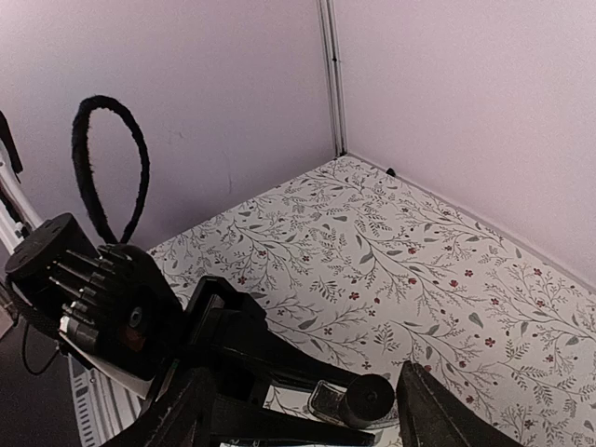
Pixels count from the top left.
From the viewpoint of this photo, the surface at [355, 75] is 30 inches away.
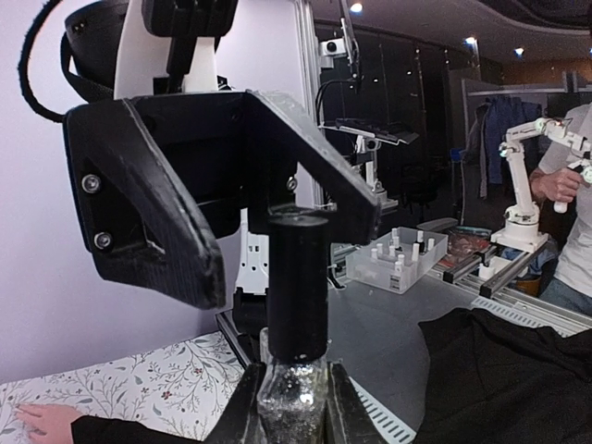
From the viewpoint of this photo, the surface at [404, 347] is 20 inches away.
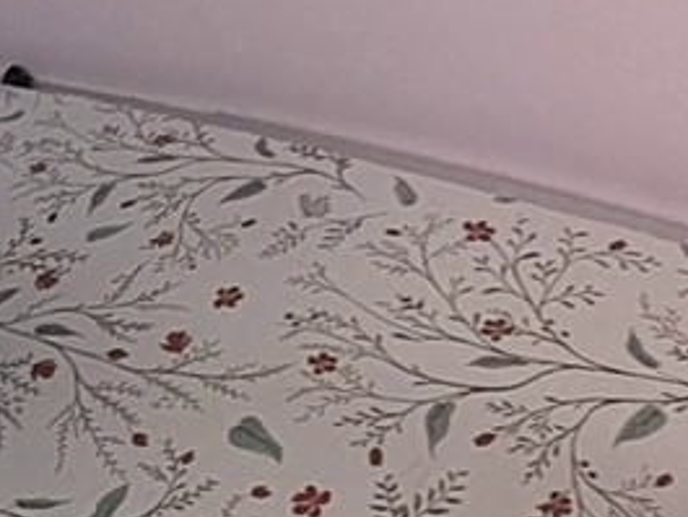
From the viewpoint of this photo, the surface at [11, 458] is 16 inches away.
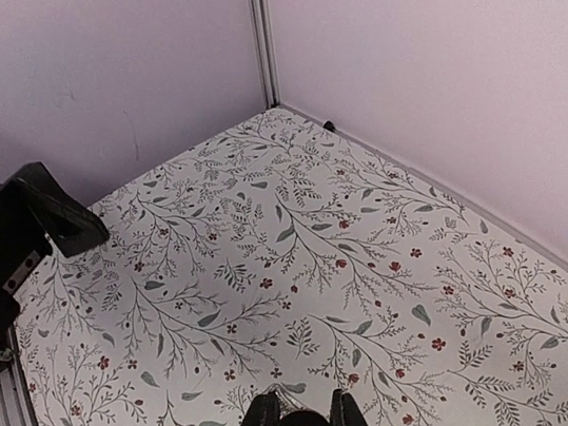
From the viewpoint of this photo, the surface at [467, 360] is 14 inches away.
